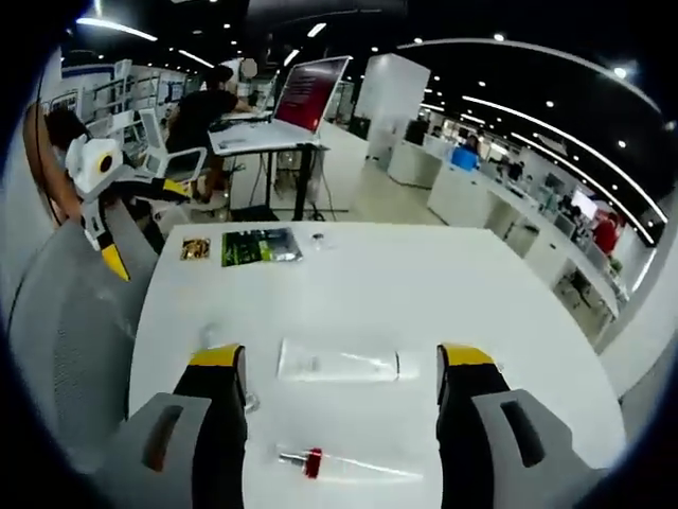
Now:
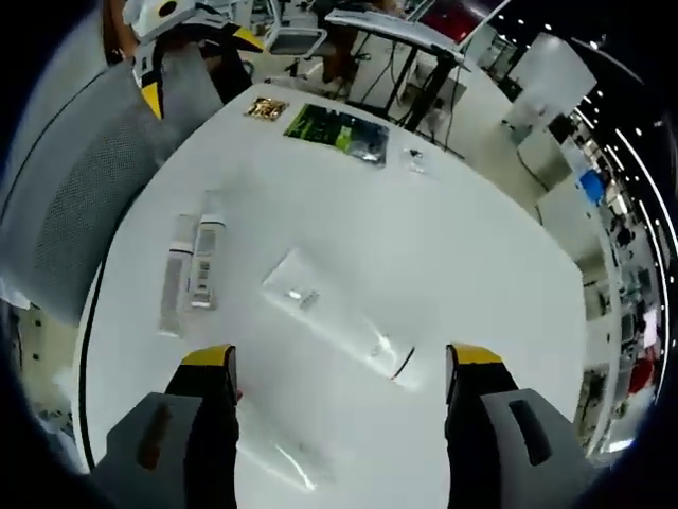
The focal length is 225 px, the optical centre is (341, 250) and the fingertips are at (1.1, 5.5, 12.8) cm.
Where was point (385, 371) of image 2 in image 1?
[389, 377]
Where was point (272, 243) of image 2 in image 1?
[266, 343]
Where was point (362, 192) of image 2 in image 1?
[302, 282]
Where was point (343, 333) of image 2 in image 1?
[349, 371]
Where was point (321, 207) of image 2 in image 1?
[281, 306]
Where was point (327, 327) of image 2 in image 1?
[337, 374]
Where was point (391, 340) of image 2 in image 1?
[381, 358]
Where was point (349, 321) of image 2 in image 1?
[348, 362]
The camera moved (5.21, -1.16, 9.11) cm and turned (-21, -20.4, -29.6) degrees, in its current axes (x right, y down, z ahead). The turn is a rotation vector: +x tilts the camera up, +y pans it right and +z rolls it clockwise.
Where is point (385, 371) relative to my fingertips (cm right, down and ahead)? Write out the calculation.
Match in image 1: (389, 377)
Lens distortion: too large to triangulate
Depth ≈ 20.9 cm
Right of the camera ≈ 4.6 cm
Down from the camera ≈ 12.8 cm
Offset = (right, down, depth) - fingertips = (4.6, 12.8, 20.9) - (1.1, 5.5, 12.8) = (3.5, 7.3, 8.1) cm
Would closing now pinch that exact spot? no
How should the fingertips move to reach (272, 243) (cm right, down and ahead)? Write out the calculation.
Match in image 1: (266, 343)
Lens distortion: too large to triangulate
Depth ≈ 23.2 cm
Right of the camera ≈ -7.3 cm
Down from the camera ≈ -0.7 cm
Offset = (right, down, depth) - fingertips = (-7.3, -0.7, 23.2) - (1.1, 5.5, 12.8) = (-8.4, -6.2, 10.4) cm
Would closing now pinch that exact spot? no
